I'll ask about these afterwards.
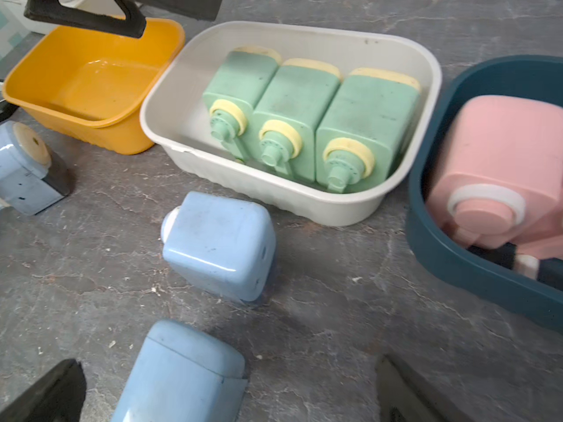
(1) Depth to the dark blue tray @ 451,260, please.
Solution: 20.1 cm
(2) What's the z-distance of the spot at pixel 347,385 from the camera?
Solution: 21.8 cm
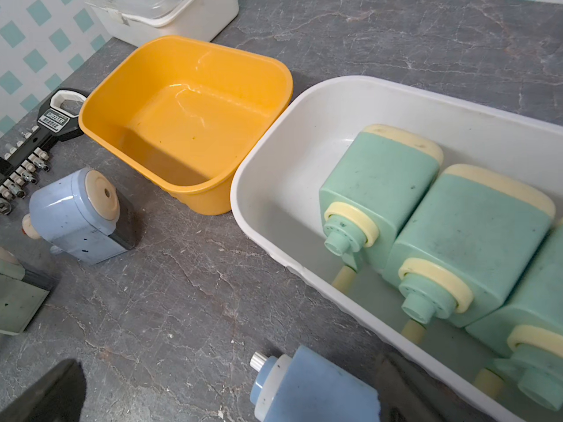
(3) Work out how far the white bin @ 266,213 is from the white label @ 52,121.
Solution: 39.6 cm
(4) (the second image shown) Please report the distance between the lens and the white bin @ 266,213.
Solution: 29.3 cm
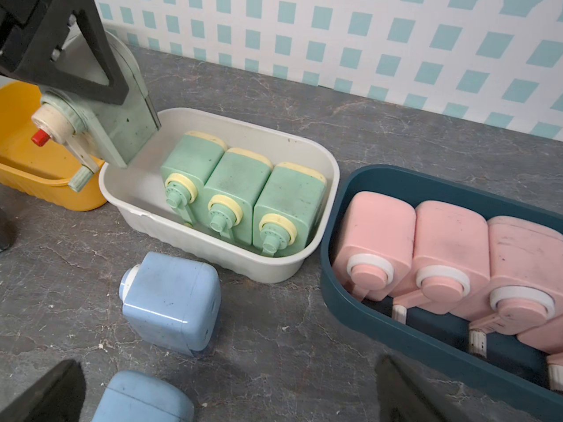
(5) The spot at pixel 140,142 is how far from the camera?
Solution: 24.9 cm
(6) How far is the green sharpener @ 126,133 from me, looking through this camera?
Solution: 23.1 cm
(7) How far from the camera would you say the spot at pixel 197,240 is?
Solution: 27.3 cm
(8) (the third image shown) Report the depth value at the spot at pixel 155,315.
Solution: 20.4 cm
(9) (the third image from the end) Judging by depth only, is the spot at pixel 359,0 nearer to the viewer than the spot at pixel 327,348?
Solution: No
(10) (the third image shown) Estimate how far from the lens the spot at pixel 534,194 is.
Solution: 43.5 cm
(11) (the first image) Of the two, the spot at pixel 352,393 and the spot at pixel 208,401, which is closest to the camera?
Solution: The spot at pixel 208,401
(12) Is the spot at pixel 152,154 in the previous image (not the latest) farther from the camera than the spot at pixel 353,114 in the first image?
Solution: Yes
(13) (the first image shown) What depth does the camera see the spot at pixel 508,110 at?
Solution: 21.2 cm
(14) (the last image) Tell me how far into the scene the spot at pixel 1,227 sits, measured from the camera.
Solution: 29.1 cm
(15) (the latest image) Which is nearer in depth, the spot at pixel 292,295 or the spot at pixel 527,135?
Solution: The spot at pixel 292,295
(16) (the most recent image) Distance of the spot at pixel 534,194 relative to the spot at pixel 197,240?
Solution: 42.4 cm
